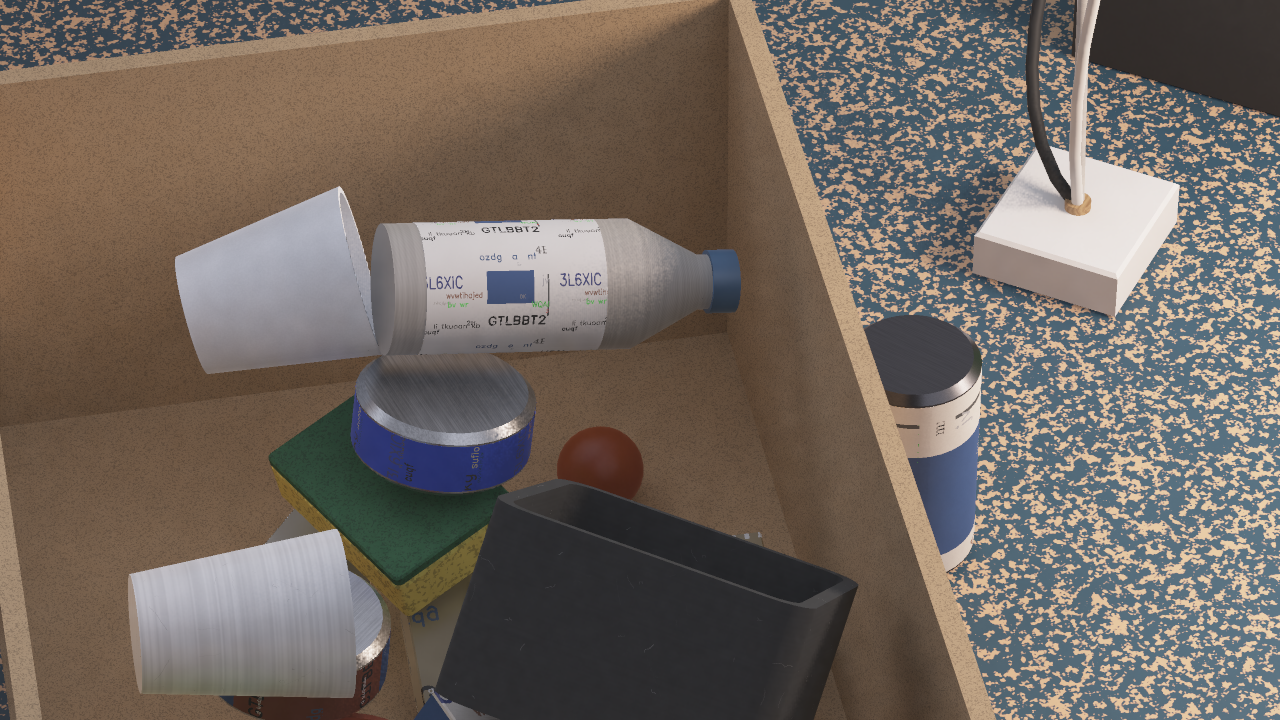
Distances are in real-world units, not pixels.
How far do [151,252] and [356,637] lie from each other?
0.303 meters

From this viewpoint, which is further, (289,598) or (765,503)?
(765,503)

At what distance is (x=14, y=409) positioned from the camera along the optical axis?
2.637m

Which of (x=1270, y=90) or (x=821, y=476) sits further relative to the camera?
(x=1270, y=90)

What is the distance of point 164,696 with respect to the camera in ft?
8.193

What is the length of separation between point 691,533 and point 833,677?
0.206 metres

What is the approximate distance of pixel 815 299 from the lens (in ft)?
7.932

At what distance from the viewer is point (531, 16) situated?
8.329ft

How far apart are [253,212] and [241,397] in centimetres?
11.9

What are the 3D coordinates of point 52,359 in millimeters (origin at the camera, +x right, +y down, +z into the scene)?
(-294, 0, 2620)

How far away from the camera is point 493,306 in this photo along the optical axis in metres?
2.420

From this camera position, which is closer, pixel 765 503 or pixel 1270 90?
pixel 765 503

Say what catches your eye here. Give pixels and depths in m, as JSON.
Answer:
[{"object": "bin", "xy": [637, 617], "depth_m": 2.182}, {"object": "sponge", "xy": [381, 514], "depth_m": 2.455}]

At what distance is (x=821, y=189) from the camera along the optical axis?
2.784m

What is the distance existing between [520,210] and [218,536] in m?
0.222

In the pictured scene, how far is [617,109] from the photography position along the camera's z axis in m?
2.583

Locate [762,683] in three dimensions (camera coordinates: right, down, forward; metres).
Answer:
(0.051, 0.134, 2.175)

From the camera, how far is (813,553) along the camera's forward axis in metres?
2.516
